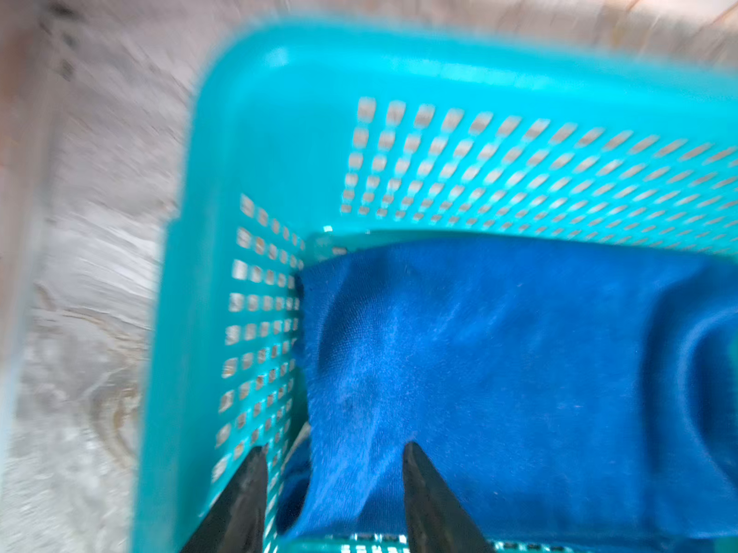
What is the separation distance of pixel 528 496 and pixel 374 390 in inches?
4.01

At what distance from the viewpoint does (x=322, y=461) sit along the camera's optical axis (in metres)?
0.156

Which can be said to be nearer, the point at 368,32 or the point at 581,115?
the point at 368,32

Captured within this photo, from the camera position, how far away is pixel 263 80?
0.081 m

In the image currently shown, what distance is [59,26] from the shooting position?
0.176 m

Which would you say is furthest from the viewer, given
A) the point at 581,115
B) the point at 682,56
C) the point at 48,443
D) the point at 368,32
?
the point at 682,56

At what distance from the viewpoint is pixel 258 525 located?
0.261ft

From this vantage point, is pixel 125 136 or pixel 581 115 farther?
pixel 125 136

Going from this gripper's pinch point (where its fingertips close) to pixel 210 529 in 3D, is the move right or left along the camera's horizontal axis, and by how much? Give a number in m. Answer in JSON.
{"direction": "left", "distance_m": 0.022}

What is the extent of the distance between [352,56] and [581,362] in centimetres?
18.8

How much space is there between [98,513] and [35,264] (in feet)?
0.469

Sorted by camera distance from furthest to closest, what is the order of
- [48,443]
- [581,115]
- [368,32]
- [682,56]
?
1. [682,56]
2. [48,443]
3. [581,115]
4. [368,32]

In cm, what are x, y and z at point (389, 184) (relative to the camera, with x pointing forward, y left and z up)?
(13.7, -0.8, 3.7)

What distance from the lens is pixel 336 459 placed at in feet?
0.517

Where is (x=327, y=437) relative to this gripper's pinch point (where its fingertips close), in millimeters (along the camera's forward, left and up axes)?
(65, 10, -25)

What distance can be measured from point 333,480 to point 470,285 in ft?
0.394

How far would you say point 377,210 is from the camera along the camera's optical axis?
158 millimetres

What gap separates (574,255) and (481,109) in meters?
0.124

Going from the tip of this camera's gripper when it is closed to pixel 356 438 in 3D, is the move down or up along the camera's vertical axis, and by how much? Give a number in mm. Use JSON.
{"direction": "down", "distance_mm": 26}

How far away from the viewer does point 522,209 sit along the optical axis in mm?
155

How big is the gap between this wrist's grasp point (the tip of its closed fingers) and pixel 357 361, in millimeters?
70

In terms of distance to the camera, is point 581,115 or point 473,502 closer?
point 581,115

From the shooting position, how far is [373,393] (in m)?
0.164

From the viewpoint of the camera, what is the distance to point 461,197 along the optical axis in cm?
14.6

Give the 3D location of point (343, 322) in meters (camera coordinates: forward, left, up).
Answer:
(0.162, 0.014, -0.023)

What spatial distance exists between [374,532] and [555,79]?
199 mm

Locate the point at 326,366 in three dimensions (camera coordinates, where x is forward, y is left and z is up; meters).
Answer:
(0.159, 0.023, -0.044)
